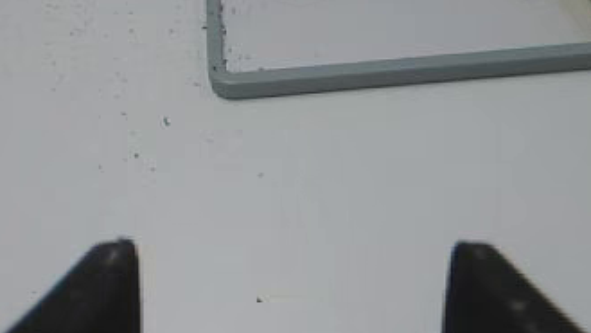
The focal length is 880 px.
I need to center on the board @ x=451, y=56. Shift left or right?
Pretty sure it's right.
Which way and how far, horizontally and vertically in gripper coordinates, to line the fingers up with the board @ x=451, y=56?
Shift 79 mm right and 65 mm down.
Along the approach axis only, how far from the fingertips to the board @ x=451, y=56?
293 mm more.
